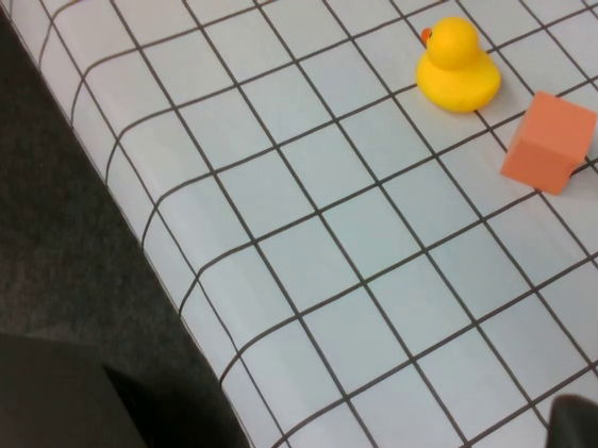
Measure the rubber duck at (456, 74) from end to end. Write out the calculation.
Actual size ≈ 5.5 cm
Endpoints: (430, 28), (475, 109)
Size in pixels = √((475 - 430)² + (109 - 28)²) = 93 px
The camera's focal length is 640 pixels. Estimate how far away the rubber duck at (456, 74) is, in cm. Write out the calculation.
Depth = focal length × actual size / size in pixels = 640 × 5.5 / 93 = 37.8 cm
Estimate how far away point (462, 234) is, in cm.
36.7
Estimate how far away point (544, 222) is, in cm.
37.4
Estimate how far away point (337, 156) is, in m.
0.379
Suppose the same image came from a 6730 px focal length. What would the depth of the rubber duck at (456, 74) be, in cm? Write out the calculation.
Depth = focal length × actual size / size in pixels = 6730 × 5.5 / 93 = 398.0 cm
